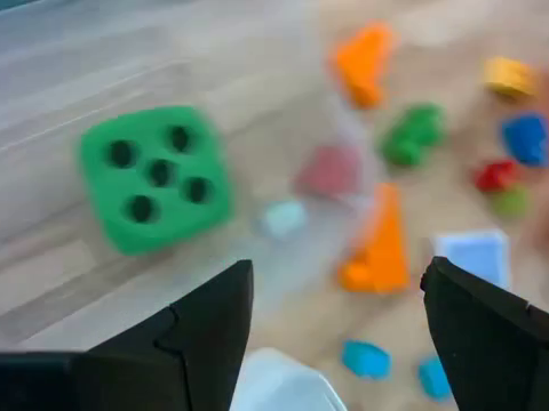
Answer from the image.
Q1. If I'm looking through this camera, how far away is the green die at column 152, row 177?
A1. Roughly 221 mm.

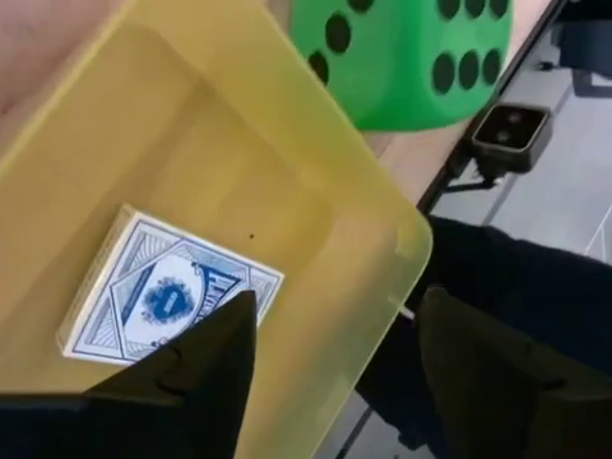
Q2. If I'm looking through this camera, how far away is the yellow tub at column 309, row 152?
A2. Roughly 207 mm.

